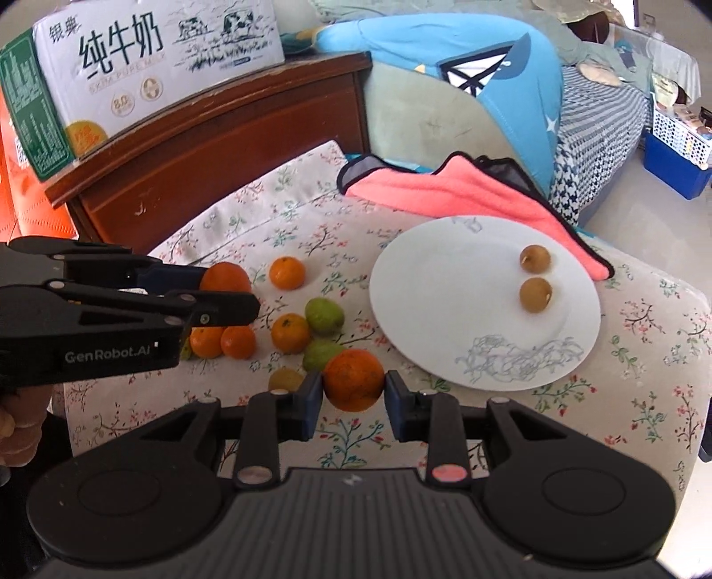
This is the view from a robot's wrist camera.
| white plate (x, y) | <445, 285> |
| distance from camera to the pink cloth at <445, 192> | 355 millimeters. |
